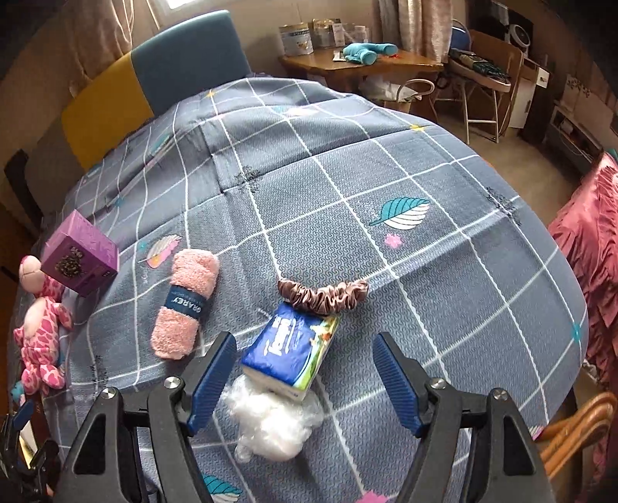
Distance from the brown satin scrunchie at pixel [322, 296] to the blue tissue pack at pixel [293, 348]? -> 4.9 cm
Am I right that the wooden desk at pixel [358, 69] is closer to the camera than the brown satin scrunchie at pixel [322, 296], or not? -> no
When you look at this photo, can you tell me which of the two, the blue tissue pack at pixel [293, 348] or the spot at [234, 150], is positioned farther away from the camera that took it? -> the spot at [234, 150]
Checking: how far is the spot at [246, 123] from my camera right now? -> 36.1 cm
the depth at the spot at [225, 254]? -> 27.3 cm
The spot at [371, 383] is how far from the camera? -> 17.8 cm
Identify the one closer to the camera: the spot at [153, 229] or the spot at [504, 329]. -> the spot at [504, 329]
In this photo, does the spot at [258, 120] lie less than 20 cm from the point the shot was taken from? -> no
